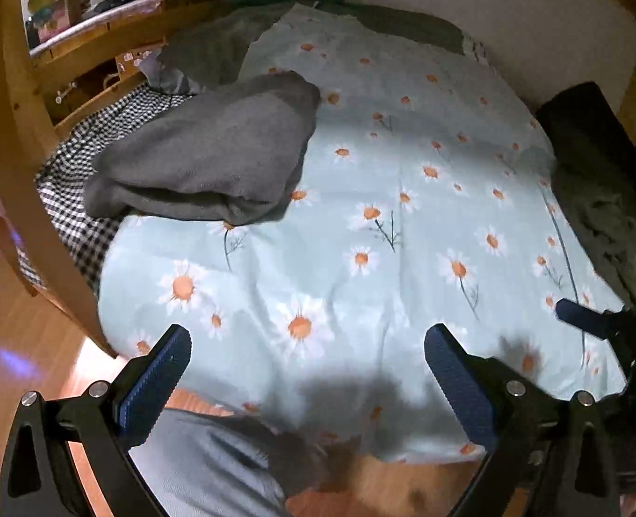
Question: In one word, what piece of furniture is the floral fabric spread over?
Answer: Bed

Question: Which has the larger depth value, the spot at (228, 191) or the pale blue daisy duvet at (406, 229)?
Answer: the pale blue daisy duvet at (406, 229)

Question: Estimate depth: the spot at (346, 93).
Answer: around 450 mm

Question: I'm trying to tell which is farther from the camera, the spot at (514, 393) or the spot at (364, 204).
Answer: the spot at (364, 204)

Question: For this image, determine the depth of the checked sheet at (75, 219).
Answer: around 261 mm

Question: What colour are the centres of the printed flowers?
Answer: The centres of the printed flowers are orange.

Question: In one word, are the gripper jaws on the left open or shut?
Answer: Open

